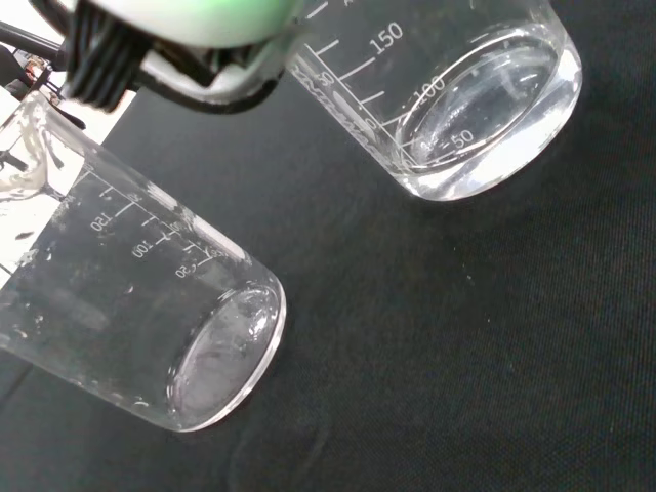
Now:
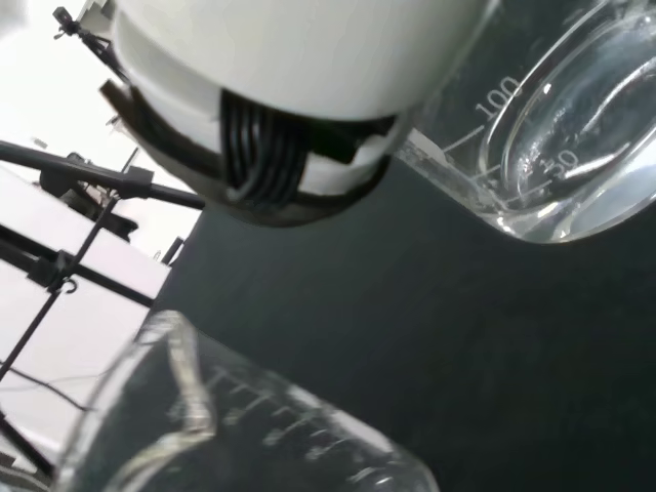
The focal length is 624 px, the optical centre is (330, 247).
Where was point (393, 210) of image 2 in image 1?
hidden
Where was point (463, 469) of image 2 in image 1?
[315, 284]
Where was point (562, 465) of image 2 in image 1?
[392, 271]
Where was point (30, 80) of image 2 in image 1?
out of view
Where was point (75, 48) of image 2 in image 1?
out of view
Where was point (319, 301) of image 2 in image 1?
[226, 162]
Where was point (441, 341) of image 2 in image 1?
[321, 185]
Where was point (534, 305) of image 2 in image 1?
hidden
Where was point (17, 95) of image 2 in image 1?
out of view
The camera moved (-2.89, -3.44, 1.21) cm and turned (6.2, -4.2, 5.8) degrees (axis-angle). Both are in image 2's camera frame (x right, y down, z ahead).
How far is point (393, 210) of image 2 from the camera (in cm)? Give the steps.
In image 1: hidden, so can't triangulate
Depth ≈ 33.5 cm
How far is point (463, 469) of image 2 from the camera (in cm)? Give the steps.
In image 1: (315, 284)
Lens distortion: small
Without the rotation = (315, 284) rotated by (-6.2, 4.2, -5.8) degrees = (368, 351)
Disparity in y = 351 − 469 = -118 px
Pixels from centre = 351 − 247 = 104 px
Depth = (focal length × move down − pixels from centre × move ahead) / disparity = (624 × (-3.44) − 104 × 1.21) / (-118) = (-2146.56 − 125.84) / (-118) = -2272.4 / (-118) = 19.3 cm
